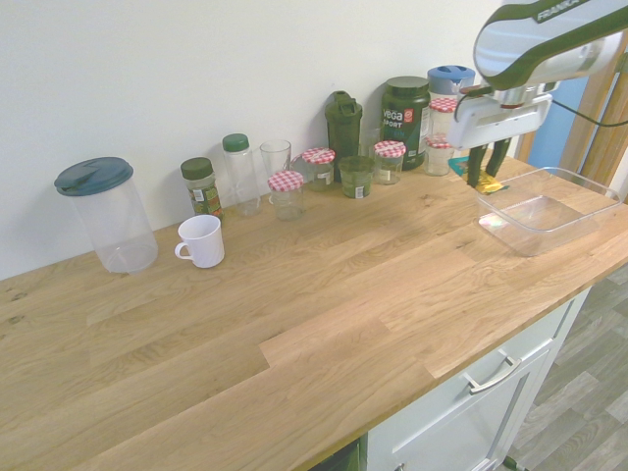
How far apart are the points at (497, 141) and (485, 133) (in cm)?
7.0
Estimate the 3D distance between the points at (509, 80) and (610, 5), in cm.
12.7
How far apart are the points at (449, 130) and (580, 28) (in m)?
0.262
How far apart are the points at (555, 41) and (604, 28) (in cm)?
4.7
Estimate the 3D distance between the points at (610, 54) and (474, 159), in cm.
24.8
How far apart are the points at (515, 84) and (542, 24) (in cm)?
7.8
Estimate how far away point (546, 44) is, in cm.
42.2
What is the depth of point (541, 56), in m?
0.435
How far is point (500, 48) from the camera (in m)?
0.467
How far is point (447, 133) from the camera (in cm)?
65.0
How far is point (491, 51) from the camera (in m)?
0.479
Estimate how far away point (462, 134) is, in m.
0.629
